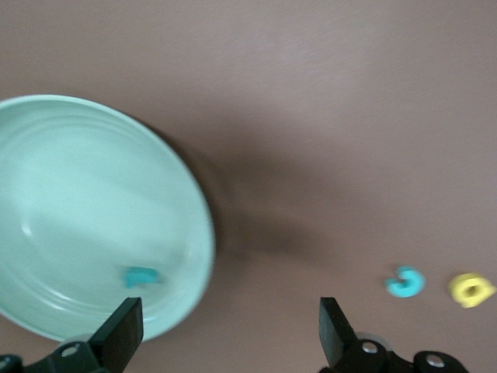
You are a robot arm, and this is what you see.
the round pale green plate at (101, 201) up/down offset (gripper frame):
5cm up
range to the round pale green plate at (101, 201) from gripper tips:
14cm
